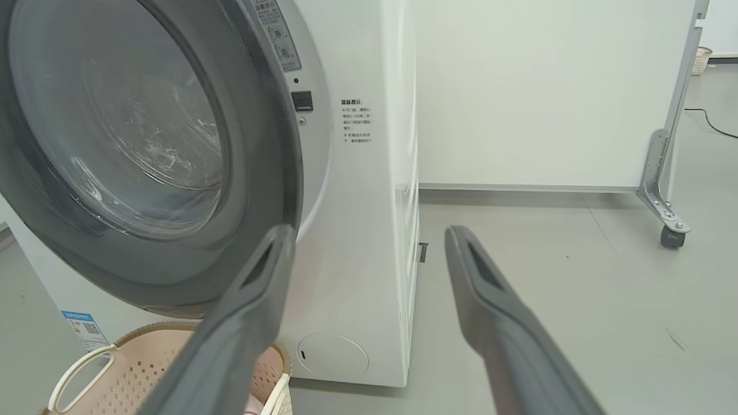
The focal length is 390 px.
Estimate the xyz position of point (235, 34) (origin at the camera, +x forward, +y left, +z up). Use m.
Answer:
(0.302, 0.103, 0.133)

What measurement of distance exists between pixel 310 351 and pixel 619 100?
841 millimetres

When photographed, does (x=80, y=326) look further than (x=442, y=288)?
No

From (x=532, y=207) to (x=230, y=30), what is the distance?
3.007 feet

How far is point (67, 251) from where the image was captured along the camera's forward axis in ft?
1.57

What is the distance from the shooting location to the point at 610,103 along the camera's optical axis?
87.7 centimetres

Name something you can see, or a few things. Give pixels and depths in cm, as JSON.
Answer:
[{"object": "washing machine", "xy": [364, 234], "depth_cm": 44.1}, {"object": "wheeled white partition", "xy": [668, 155], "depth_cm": 91.0}]

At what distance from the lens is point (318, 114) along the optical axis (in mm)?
399

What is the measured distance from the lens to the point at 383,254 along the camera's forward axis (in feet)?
1.48

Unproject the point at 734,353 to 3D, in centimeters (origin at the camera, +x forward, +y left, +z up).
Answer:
(57.3, -56.0, -22.3)

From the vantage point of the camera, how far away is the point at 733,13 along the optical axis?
2182 millimetres

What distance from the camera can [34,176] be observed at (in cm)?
46.0

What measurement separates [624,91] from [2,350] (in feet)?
4.56

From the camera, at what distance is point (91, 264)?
1.567ft

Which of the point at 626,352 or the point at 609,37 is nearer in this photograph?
the point at 626,352

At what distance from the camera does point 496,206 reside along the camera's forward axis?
1.06 m

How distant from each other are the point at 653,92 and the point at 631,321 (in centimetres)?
50.9

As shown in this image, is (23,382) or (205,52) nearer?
(205,52)
